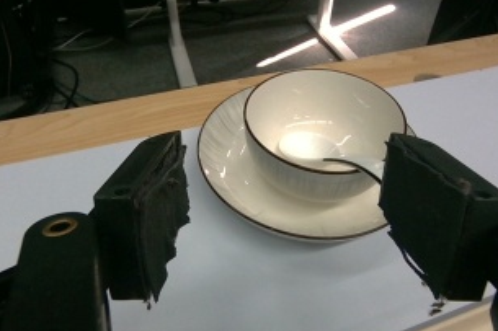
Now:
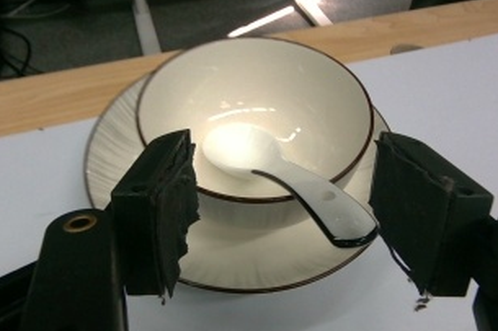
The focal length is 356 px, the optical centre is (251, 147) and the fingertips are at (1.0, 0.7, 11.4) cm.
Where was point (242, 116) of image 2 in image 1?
[306, 126]
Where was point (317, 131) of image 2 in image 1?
[364, 137]
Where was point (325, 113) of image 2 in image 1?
[370, 123]
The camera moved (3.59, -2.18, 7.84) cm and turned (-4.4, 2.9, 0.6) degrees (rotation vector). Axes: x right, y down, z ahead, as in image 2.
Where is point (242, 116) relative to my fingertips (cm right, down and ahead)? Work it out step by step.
Same point in image 1: (306, 126)
Lens distortion: small
With the camera's turn undone = (306, 126) rotated by (4.4, -2.9, -0.6) degrees = (288, 98)
Disparity in x = 288 − 242 = 46 px
Pixels from centre = 288 − 251 = 37 px
Depth = (focal length × move right − pixels from centre × move ahead) / disparity = (356 × 3.59 − 37 × 7.84) / 46 = (1278.04 − 290.08) / 46 = 987.96 / 46 = 21.5 cm
Right of the camera = (x − centre x) × depth / focal length = (242 − 251) × 21.5 / 356 = -0.5 cm
Down from the camera = (y − centre y) × depth / focal length = (116 − 147) × 21.5 / 356 = -1.9 cm
From the fingertips = (right, down, depth) − fingertips = (-0.5, -1.9, 21.5) − (1.0, 0.7, 11.4) = (-1.5, -2.6, 10.1) cm
Between the fingers? no
